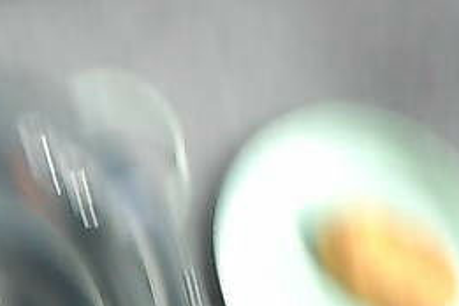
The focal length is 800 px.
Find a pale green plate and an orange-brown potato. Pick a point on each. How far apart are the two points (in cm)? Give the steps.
Pale green plate: pixel (289, 298), depth ≈ 51.7 cm
Orange-brown potato: pixel (387, 264), depth ≈ 47.2 cm
Difference in the image plane ≈ 5.8 cm
Depth difference = 51.7 - 47.2 = 4.5 cm
Distance = √(difference in the image plane² + depth difference²) = √(5.8² + 4.5²) = 7.3 cm
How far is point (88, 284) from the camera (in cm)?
43.3
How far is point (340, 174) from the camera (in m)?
0.56
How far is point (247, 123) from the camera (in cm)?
56.7
